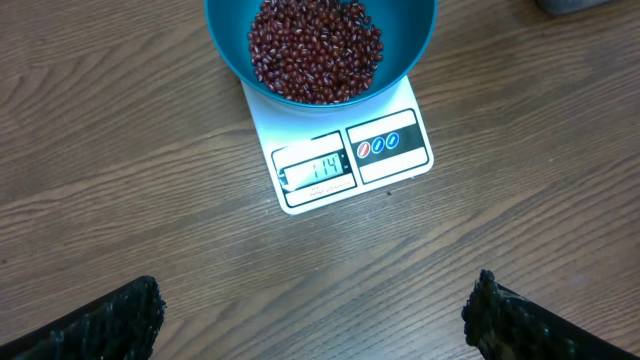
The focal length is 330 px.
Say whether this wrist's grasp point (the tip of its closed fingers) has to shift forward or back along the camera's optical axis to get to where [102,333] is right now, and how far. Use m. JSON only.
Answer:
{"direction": "back", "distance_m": 0.024}

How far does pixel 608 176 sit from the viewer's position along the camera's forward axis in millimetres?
326

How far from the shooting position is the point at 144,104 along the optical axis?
0.325m

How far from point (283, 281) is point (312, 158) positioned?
120 millimetres

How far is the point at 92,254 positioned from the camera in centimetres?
30.9

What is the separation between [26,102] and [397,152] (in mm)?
372

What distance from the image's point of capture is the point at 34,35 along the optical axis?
0.330 meters

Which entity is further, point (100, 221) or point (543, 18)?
point (543, 18)

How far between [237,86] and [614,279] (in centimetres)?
42.0

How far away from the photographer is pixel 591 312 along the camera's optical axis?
0.312 m

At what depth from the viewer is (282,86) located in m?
0.272

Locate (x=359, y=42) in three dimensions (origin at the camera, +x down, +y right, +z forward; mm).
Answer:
(-121, 34, 282)

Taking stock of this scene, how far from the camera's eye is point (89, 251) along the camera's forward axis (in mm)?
309

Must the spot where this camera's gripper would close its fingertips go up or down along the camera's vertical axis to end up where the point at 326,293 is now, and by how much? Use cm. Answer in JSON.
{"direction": "down", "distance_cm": 7.3}

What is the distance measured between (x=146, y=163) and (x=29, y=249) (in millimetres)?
136

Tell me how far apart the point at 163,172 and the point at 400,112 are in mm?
237

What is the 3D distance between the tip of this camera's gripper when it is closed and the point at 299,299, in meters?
0.228

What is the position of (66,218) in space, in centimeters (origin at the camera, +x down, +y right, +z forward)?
(3.6, -24.7, 31.2)

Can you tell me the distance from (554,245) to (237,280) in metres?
0.312

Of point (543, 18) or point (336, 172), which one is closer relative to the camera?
point (336, 172)

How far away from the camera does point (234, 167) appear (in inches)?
12.59

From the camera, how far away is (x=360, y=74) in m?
0.282

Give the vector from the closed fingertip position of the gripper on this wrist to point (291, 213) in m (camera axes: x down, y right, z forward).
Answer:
(-0.004, -0.026, 0.208)

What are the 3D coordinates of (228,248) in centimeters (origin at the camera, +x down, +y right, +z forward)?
(6.4, -8.9, 31.2)
